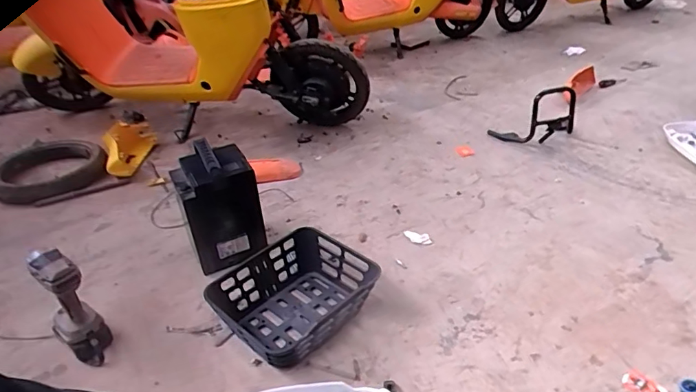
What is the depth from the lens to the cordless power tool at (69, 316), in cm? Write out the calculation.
Edges: (39, 250), (99, 366)
Actual span parallel to the image plane ~ 25.5 cm
Apparent span = sqrt((99 - 39)**2 + (366 - 250)**2) = 131 px
Focal length ~ 480 px
Depth = focal length * actual span / apparent span = 480 * 25.5 / 131 = 93.4 cm
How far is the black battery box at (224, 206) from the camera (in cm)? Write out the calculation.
Edges: (199, 138), (242, 262)
Actual span parallel to the image plane ~ 31.0 cm
Apparent span = sqrt((242 - 199)**2 + (262 - 138)**2) = 131 px
Depth = focal length * actual span / apparent span = 480 * 31.0 / 131 = 113.6 cm
